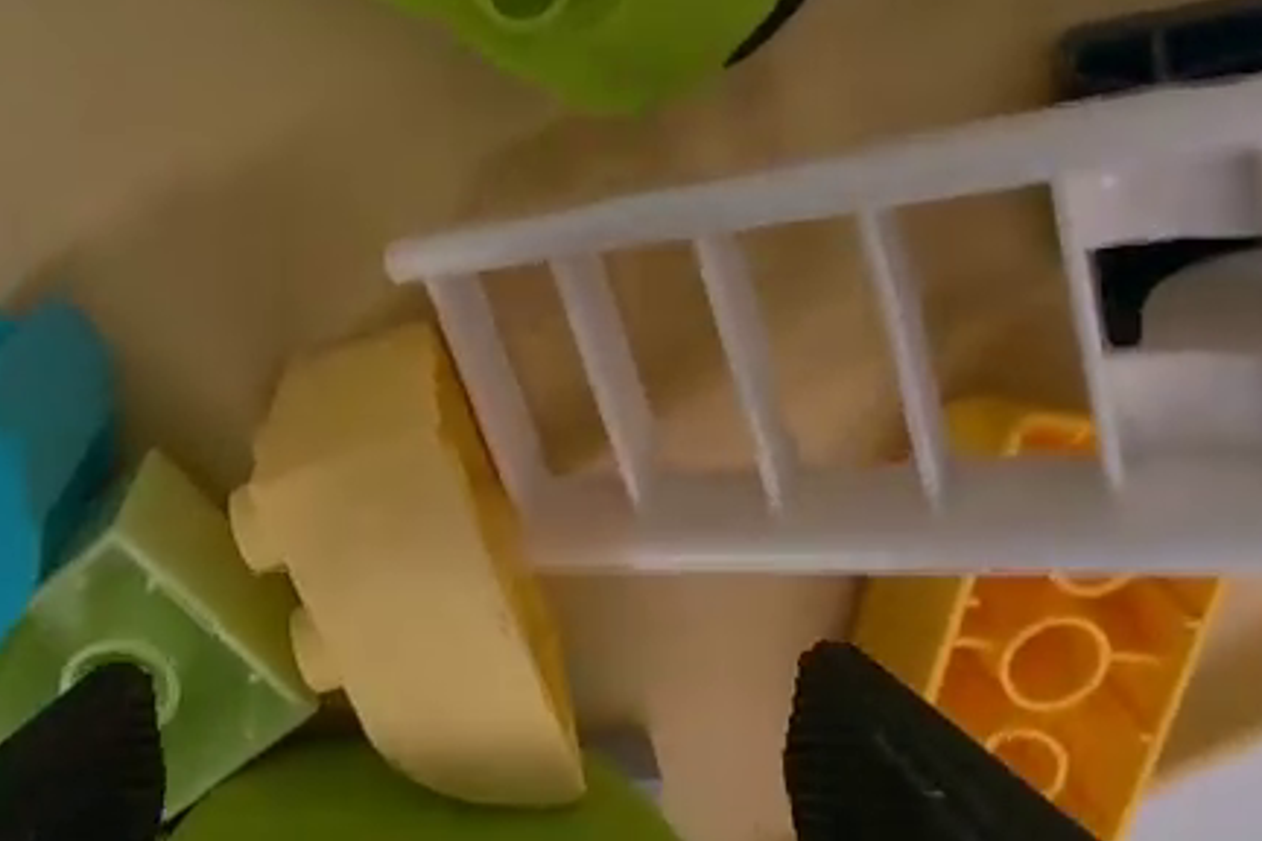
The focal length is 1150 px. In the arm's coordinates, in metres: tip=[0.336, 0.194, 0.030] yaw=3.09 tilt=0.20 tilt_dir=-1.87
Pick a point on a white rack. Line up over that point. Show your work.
White rack: at (1243, 410)
Where the gripper would land: (464, 560)
Offset right in the image ≈ 0.072 m
Offset up in the image ≈ 0.020 m
Image right, in the arm's axes = (cos(yaw), sin(yaw)) = (cos(3.09), sin(3.09)) = (-0.999, 0.052)
Image up, in the arm's axes = (-sin(yaw), cos(yaw)) = (-0.052, -0.999)
Move = offset right · image right + offset up · image up = 0.072 · (-0.999, 0.052) + 0.020 · (-0.052, -0.999) = (-0.073, -0.016) m
Goal = tip + move = (0.336, 0.194) + (-0.073, -0.016) = (0.263, 0.178) m
Distance to move = √((-0.073)² + (-0.016)²) = 0.075 m
Lined up before moving (within 0.02 m)? 0.075 ≥ 0.02, so no
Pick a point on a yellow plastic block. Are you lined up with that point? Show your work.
Yellow plastic block: at (372, 497)
Where the gripper would land: (464, 560)
Offset right in the image ≈ -0.009 m
Offset up in the image ≈ 0.007 m
Image right, in the arm's axes = (cos(yaw), sin(yaw)) = (cos(3.09), sin(3.09)) = (-0.999, 0.052)
Image up, in the arm's axes = (-sin(yaw), cos(yaw)) = (-0.052, -0.999)
Move = offset right · image right + offset up · image up = -0.009 · (-0.999, 0.052) + 0.007 · (-0.052, -0.999) = (0.009, -0.007) m
Goal = tip + move = (0.336, 0.194) + (0.009, -0.007) = (0.345, 0.187) m
Distance to move = √(0.009² + (-0.007)²) = 0.011 m
Lined up (within 0.02 m)? 0.011 < 0.02, so yes
